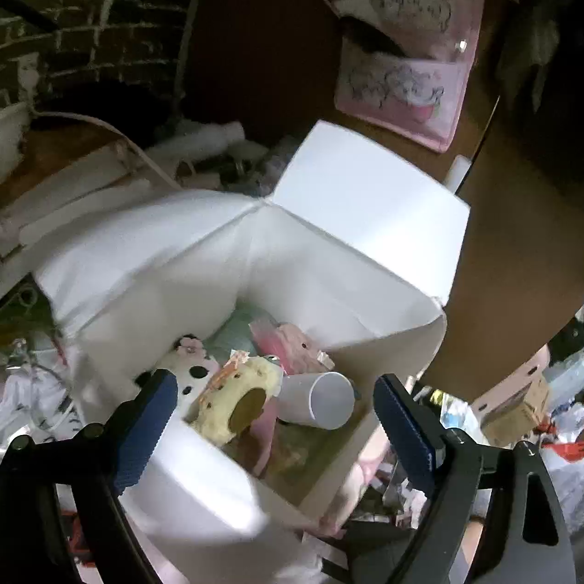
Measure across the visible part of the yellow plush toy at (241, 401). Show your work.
True size ≈ 4.0 cm
Edges: (213, 378), (259, 416)
Size in pixels = √((259 − 213)² + (416 − 378)²) = 60 px
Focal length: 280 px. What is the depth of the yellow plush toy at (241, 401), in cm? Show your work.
Distance from the camera = focal length × true size ÷ size in pixels = 280 × 4.0 ÷ 60 = 18.7 cm
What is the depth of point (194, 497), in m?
0.084
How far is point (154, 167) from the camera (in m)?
0.242
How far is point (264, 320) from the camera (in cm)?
24.3
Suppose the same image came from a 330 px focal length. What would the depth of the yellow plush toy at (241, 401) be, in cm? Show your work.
Distance from the camera = focal length × true size ÷ size in pixels = 330 × 4.0 ÷ 60 = 22.0 cm
